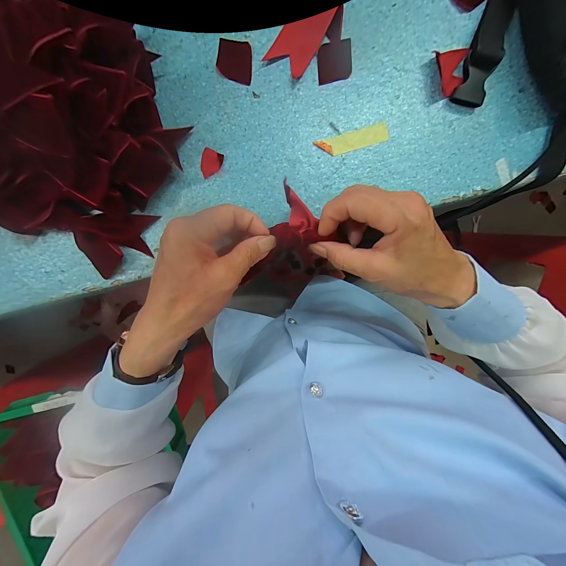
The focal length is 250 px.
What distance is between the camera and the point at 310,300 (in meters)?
0.38

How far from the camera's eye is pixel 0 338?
1038 millimetres

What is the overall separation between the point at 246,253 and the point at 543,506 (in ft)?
0.71

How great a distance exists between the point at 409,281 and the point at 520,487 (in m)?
0.12

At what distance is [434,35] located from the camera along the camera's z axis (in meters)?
0.24

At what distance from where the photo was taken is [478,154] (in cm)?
25.1

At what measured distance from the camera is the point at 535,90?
0.782ft

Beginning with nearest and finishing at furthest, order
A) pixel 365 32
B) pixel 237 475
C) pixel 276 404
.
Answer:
pixel 237 475
pixel 276 404
pixel 365 32

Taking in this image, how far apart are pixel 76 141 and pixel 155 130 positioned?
0.07 m

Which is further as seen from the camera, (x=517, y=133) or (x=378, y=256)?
(x=517, y=133)

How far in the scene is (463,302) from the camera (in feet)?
0.62

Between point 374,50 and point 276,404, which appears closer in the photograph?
point 276,404

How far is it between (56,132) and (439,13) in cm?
34.7

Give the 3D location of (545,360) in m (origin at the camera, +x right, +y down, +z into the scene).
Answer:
(0.216, 0.063, 0.205)

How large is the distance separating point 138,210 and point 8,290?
0.17 m

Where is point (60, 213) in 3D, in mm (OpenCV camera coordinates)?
(-214, -67, 239)

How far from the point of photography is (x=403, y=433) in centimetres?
15.5

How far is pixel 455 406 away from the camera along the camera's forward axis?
0.537 feet

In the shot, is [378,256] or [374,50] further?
[374,50]

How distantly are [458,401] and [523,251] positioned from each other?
743mm

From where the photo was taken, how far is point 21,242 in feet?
0.87

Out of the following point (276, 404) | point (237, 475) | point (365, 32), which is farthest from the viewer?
point (365, 32)

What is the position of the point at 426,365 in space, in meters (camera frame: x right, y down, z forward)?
(0.119, 0.069, 0.207)
